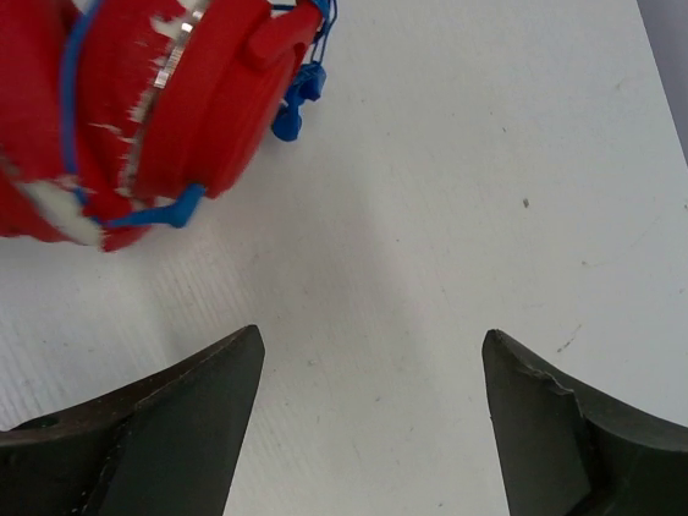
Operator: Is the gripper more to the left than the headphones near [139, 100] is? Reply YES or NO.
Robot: NO
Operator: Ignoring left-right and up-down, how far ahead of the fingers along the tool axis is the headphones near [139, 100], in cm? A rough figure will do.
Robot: around 4 cm
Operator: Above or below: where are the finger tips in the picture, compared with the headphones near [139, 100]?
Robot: below
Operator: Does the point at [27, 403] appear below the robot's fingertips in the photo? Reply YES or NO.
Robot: YES
